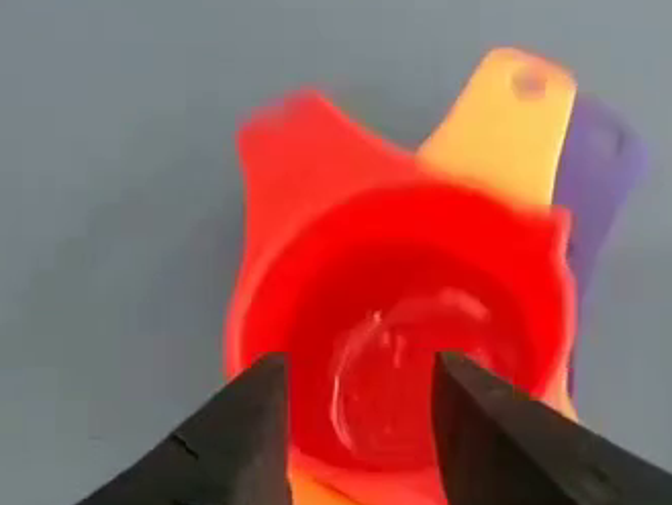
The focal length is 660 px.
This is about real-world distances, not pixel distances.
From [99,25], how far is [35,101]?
3.4 centimetres

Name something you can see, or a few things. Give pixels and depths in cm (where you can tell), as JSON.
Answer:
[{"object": "red cup", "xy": [397, 348]}, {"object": "orange cup", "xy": [505, 117], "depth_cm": 16.5}]

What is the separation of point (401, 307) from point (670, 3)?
0.501ft

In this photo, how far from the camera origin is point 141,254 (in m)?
0.205

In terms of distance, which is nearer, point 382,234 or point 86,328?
point 382,234

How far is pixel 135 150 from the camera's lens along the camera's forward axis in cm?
21.3

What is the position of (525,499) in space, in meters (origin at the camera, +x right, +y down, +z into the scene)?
(0.021, 0.027, 0.074)

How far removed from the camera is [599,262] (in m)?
0.206

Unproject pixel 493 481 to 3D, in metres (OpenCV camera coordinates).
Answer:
(0.019, 0.028, 0.082)

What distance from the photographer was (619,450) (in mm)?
74

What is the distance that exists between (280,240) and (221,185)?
0.222 feet

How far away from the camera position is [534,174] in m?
0.157

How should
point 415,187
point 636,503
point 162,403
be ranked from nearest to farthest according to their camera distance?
point 636,503 → point 415,187 → point 162,403

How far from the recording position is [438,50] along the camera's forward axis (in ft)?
0.737

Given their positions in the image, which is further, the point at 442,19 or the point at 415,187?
the point at 442,19

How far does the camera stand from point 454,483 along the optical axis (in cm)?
9.4

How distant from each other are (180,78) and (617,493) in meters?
0.192

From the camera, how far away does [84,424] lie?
19.1 cm
